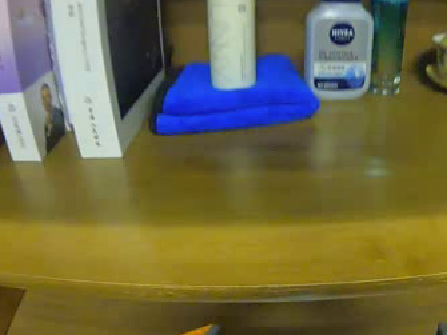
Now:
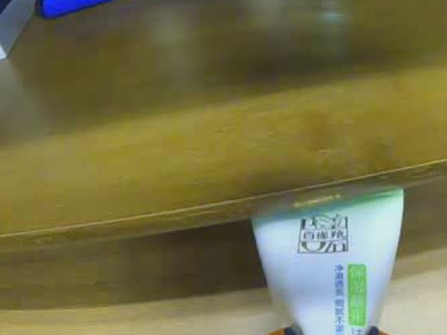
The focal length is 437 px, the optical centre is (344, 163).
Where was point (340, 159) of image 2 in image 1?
[388, 268]
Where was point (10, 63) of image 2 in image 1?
[121, 163]
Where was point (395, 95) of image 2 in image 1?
[428, 229]
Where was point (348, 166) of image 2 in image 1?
[393, 273]
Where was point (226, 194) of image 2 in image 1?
[306, 282]
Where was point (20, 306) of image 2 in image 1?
out of view
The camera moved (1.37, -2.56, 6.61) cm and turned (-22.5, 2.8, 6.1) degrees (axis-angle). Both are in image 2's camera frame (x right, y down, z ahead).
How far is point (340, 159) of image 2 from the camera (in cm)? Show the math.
Match in image 1: (388, 268)
Lens distortion: too large to triangulate
Depth by eye ≈ 14.9 cm
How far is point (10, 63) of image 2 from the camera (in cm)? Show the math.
Match in image 1: (121, 163)
Lens distortion: too large to triangulate
Depth by eye ≈ 19.1 cm
